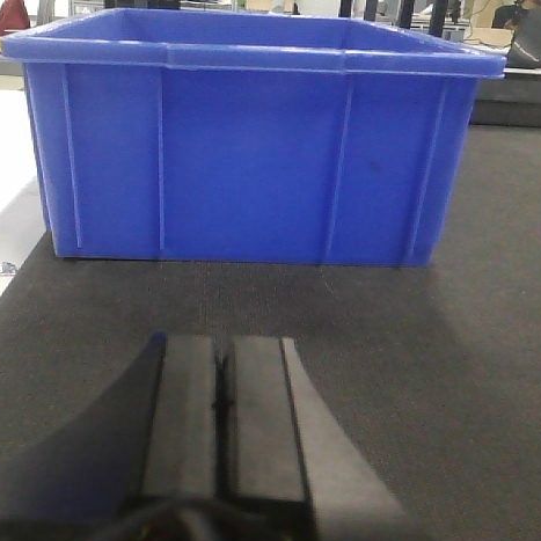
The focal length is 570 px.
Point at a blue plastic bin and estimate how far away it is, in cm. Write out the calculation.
Location: (207, 136)
Endpoints: (32, 131), (462, 144)
Size in the image = sqrt((462 - 32)**2 + (144 - 131)**2) = 430 px
Physical size ~ 32.1 cm
Distance = focal length * physical size / size in the image = 570 * 32.1 / 430 = 42.6 cm
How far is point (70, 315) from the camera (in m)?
0.393
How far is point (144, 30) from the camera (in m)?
0.780
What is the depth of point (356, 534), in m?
0.064
